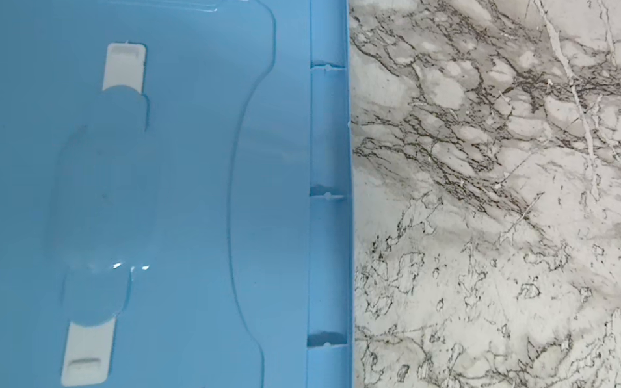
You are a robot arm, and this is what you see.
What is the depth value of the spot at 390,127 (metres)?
0.272
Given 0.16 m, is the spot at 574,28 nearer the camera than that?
No.
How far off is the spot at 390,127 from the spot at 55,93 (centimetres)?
18.1
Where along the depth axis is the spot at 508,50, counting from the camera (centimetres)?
28.2
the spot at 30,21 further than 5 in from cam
Yes.
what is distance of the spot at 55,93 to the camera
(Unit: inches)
10.7
